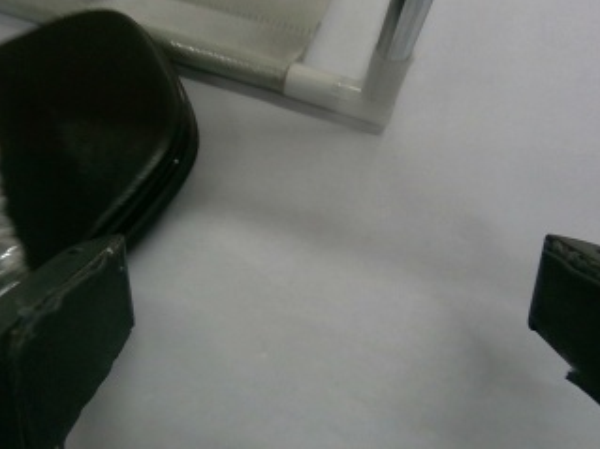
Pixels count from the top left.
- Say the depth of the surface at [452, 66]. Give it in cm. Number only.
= 15.2
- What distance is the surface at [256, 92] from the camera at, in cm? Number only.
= 13.9
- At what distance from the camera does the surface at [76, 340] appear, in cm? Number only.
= 6.5
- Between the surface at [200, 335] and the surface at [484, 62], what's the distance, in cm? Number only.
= 13.9
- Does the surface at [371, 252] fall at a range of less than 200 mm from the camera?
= yes
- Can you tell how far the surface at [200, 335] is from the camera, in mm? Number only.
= 105
